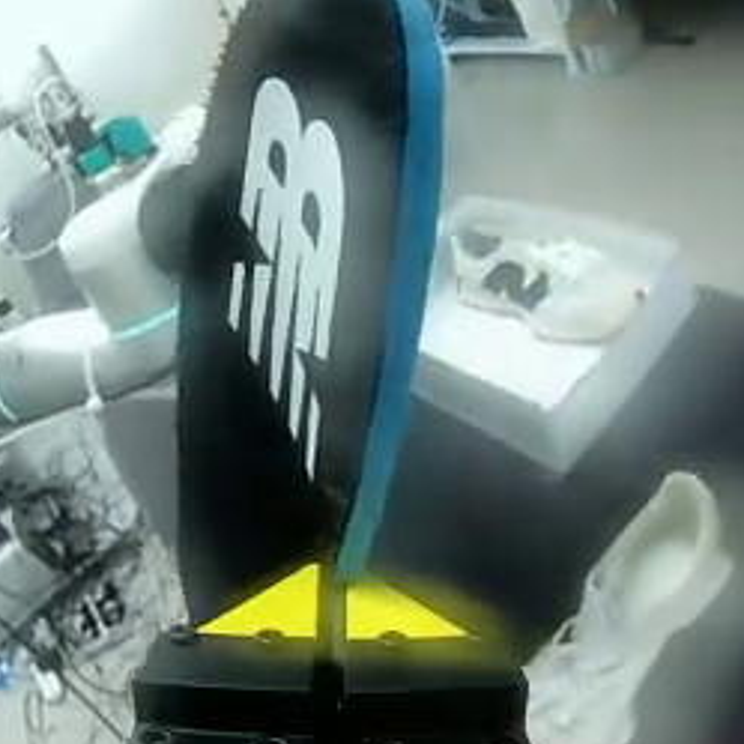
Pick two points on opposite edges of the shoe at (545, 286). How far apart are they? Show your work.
Real span ≈ 11.6 cm
Edges: (540, 336), (551, 244)
Apparent span = √((551 - 540)² + (336 - 244)²) = 93 px
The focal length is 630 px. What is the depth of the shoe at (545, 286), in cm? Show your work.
Depth = focal length · real span / apparent span = 630 · 11.6 / 93 = 78.6 cm
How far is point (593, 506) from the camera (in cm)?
57.2
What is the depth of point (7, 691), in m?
1.685
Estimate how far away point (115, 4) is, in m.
4.008
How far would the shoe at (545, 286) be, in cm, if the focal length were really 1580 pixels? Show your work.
Depth = focal length · real span / apparent span = 1580 · 11.6 / 93 = 197.1 cm
